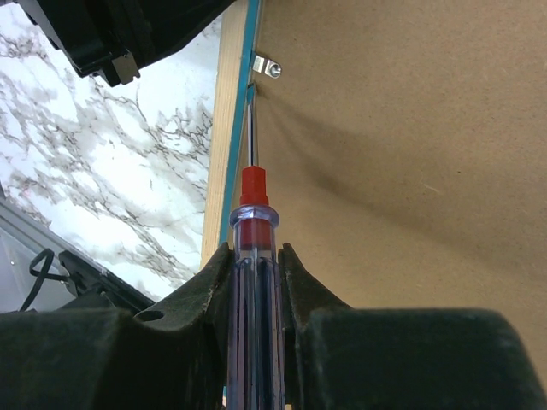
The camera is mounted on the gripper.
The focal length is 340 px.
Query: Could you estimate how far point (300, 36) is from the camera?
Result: Roughly 16.1 cm
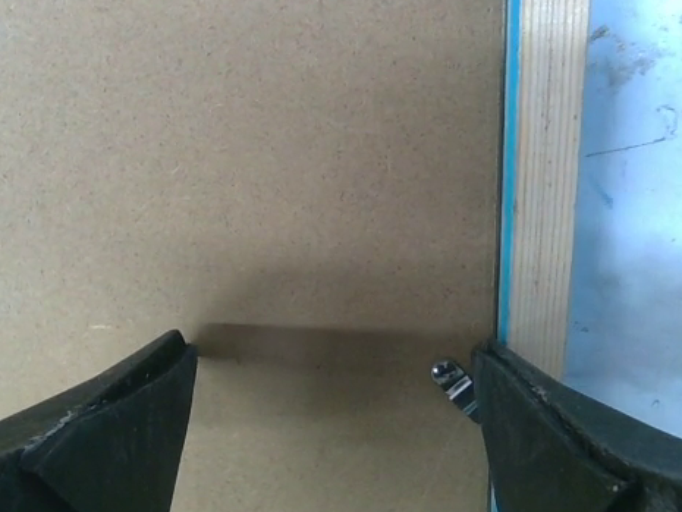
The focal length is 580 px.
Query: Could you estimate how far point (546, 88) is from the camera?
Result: Roughly 12.7 cm
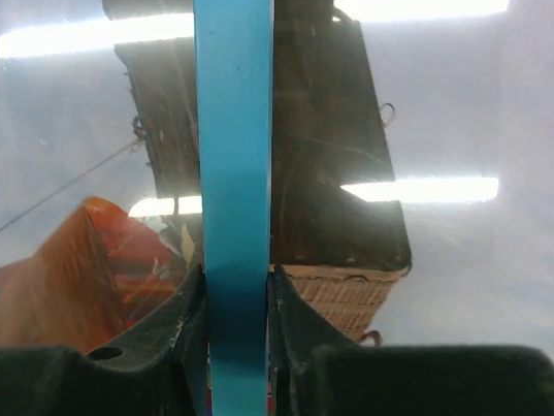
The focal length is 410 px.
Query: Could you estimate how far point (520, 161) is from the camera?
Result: Roughly 15.8 cm
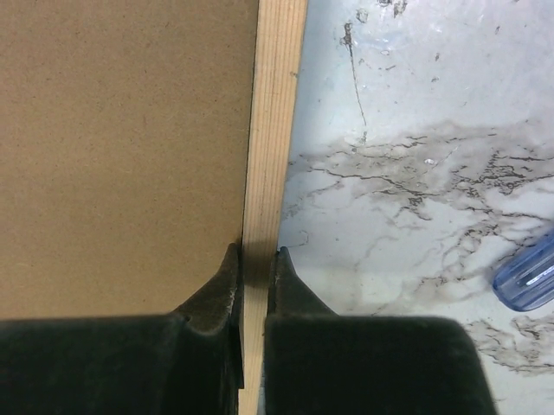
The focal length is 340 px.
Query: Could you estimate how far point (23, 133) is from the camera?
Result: Roughly 13.5 cm
